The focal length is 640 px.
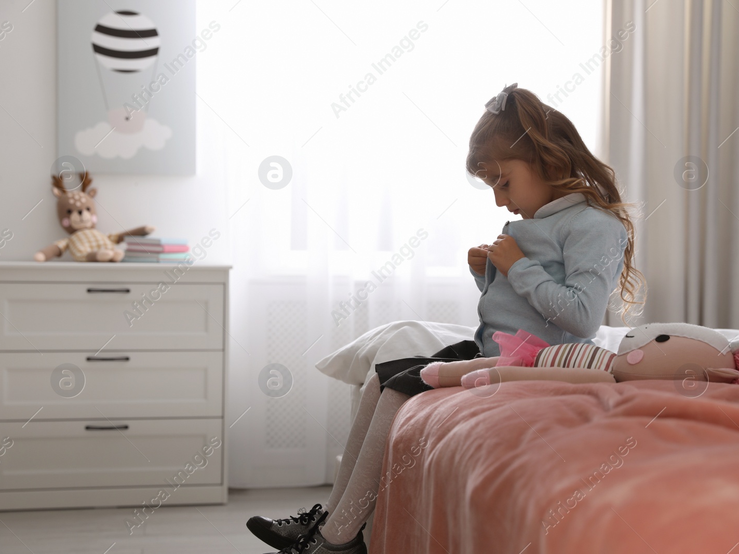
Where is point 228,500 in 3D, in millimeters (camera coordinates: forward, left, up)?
(2235, 490, -779)

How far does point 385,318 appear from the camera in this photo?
256cm

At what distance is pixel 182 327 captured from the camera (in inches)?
84.5

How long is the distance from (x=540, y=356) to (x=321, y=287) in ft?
5.02

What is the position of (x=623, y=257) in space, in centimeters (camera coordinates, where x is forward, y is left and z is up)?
(131, -52, 4)

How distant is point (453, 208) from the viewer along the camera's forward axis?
102 inches

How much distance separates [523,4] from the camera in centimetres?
266

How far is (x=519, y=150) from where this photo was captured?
1.29 m

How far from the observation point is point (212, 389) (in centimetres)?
215

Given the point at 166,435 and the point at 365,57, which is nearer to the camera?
the point at 166,435

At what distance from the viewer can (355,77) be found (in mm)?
2546

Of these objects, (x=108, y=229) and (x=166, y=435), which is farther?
(x=108, y=229)

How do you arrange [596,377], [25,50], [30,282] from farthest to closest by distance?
[25,50], [30,282], [596,377]

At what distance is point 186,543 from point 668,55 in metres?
2.56

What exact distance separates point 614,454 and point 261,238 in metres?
2.03

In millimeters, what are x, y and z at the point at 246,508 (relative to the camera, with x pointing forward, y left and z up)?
(2153, 413, -776)

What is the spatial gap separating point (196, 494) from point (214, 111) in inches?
56.0

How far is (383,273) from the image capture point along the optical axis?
254 cm

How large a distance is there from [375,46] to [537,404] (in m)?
2.11

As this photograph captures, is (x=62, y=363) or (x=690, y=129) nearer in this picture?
(x=62, y=363)

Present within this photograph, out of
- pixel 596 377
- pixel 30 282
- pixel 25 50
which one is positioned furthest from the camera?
pixel 25 50

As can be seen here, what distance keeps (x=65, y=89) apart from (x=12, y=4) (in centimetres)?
38

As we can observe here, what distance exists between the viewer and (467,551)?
2.18ft
